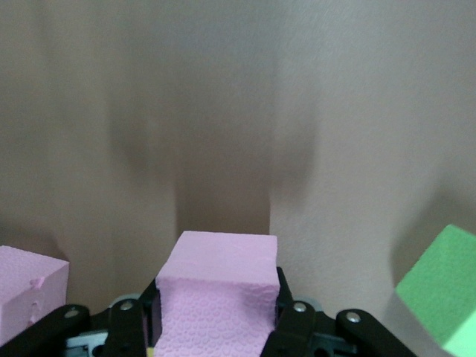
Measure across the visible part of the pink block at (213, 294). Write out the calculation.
True size ~ 5.1 cm
Endpoints: (160, 293), (276, 296)
Size in pixels = sqrt((276 - 160)**2 + (296 - 293)**2) = 116 px
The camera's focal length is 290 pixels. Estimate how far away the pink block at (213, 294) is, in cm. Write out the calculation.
Depth = focal length * true size / size in pixels = 290 * 5.1 / 116 = 12.8 cm
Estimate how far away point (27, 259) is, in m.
0.222
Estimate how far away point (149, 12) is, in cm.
19.6
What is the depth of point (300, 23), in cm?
18.8
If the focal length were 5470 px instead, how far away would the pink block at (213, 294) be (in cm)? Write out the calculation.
Depth = focal length * true size / size in pixels = 5470 * 5.1 / 116 = 240.5 cm
